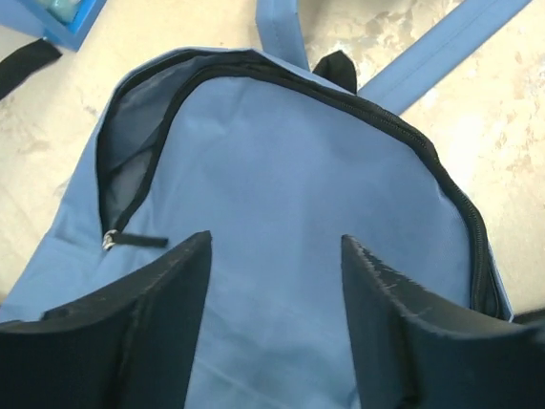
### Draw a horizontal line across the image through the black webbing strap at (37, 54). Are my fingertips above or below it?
In the image, the fingertips are below the black webbing strap at (37, 54).

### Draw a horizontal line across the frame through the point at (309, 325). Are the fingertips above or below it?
The fingertips appear above the point at (309, 325) in the frame.

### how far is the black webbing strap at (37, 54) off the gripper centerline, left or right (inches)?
10.6in left to line up with the black webbing strap at (37, 54).

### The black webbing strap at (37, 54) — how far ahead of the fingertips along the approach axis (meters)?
Roughly 0.289m.

